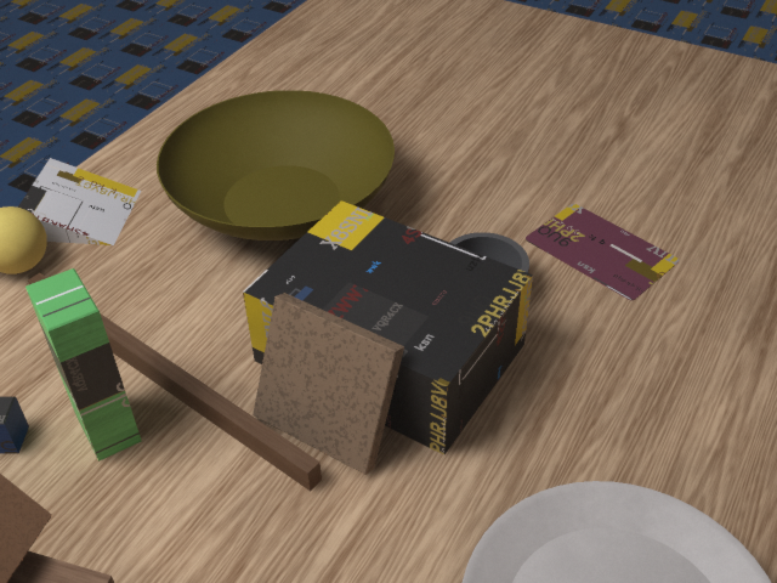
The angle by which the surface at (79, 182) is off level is 22 degrees.
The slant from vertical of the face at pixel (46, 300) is 90 degrees.
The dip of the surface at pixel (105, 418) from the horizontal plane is 90 degrees.
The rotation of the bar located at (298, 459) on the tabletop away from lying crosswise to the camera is 39 degrees.
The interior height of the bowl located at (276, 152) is 3.9 cm.
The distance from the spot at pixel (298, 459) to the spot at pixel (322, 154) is 27.0 cm.
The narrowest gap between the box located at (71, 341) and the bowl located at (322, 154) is 11.1 cm.
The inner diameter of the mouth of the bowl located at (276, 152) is 15.5 cm.
